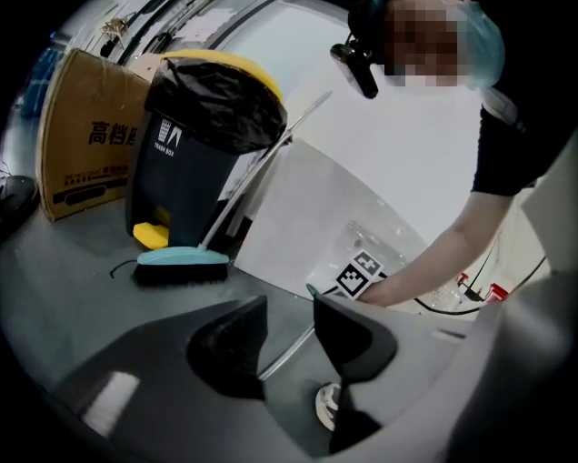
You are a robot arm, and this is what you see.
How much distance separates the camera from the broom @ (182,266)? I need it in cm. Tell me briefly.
Depth: 30.8 cm.
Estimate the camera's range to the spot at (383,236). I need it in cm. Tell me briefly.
The depth is 45.4 cm.
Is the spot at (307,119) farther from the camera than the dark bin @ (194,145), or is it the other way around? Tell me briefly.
The spot at (307,119) is farther.
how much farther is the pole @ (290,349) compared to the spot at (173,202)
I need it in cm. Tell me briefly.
About 7.2 cm further away.
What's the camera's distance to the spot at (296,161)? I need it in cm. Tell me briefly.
I'd estimate 37.3 cm.
